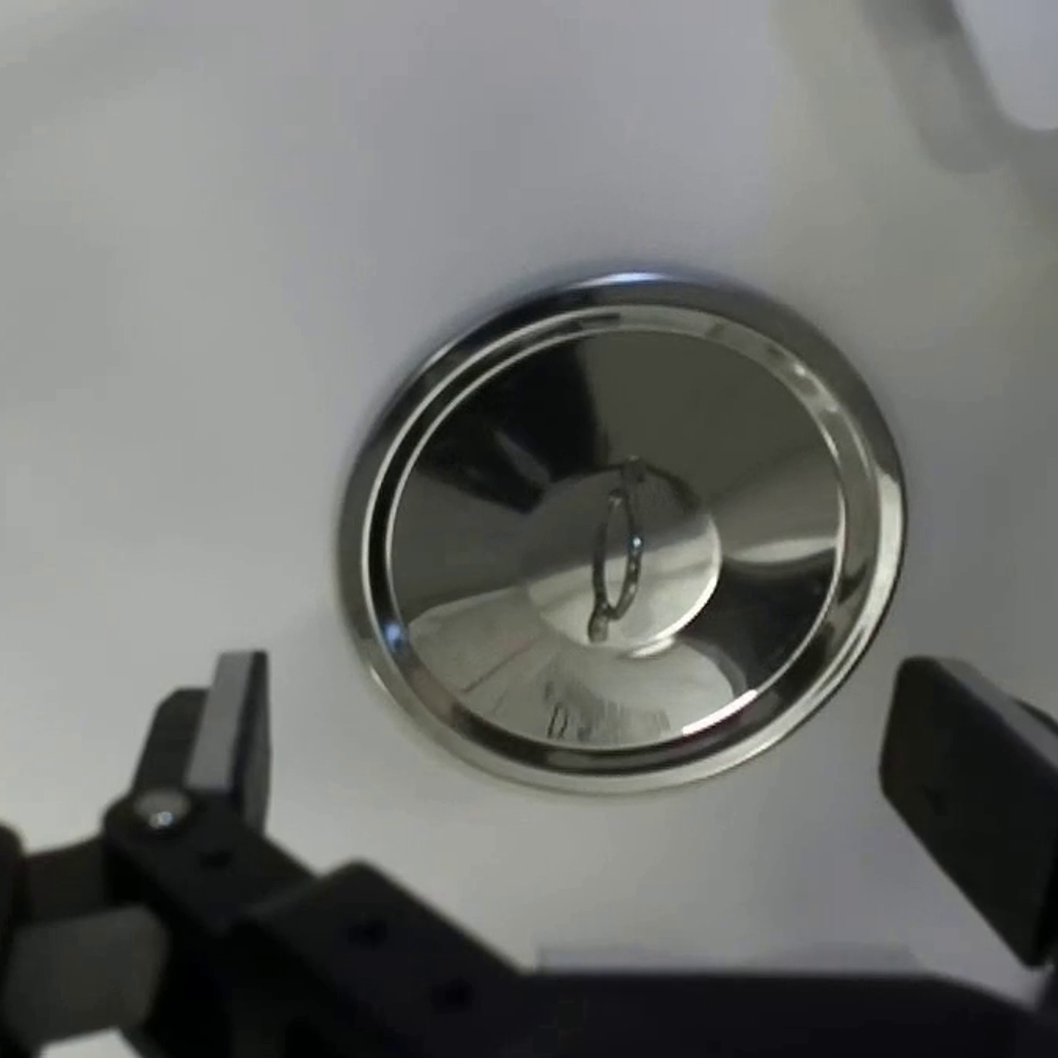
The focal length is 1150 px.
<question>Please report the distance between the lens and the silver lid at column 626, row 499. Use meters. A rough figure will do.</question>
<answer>0.20 meters</answer>
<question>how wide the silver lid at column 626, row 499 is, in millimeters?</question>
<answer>99 millimeters</answer>
